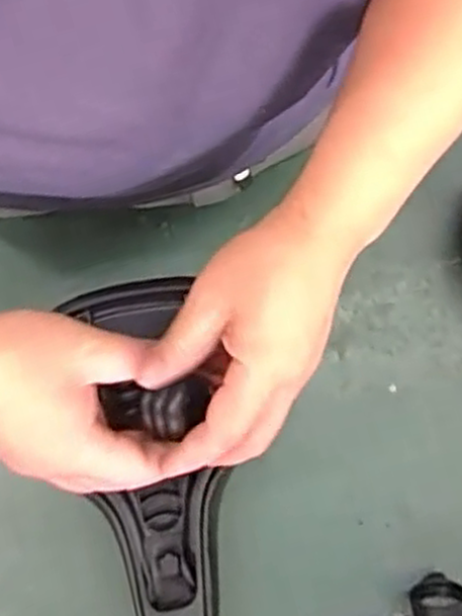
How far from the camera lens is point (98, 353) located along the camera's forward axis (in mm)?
427

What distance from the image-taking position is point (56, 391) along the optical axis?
1.359 feet

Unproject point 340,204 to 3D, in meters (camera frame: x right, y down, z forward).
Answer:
(0.056, -0.054, 0.389)

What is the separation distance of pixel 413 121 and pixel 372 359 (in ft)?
1.01

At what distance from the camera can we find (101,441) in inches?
16.92

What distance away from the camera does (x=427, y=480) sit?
62.0 cm

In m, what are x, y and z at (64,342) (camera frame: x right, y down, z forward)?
(-0.089, 0.015, 0.420)

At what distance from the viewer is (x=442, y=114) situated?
1.178 ft

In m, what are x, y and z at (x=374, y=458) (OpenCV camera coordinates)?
(0.111, 0.110, 0.624)

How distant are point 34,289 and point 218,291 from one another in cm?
26.5

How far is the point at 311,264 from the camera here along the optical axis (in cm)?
40.8

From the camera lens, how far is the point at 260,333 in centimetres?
40.7

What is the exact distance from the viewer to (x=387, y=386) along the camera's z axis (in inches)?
24.96

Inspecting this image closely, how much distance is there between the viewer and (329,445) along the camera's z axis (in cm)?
62.6

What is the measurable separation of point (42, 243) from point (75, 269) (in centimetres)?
3.5

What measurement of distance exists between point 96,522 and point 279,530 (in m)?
0.13
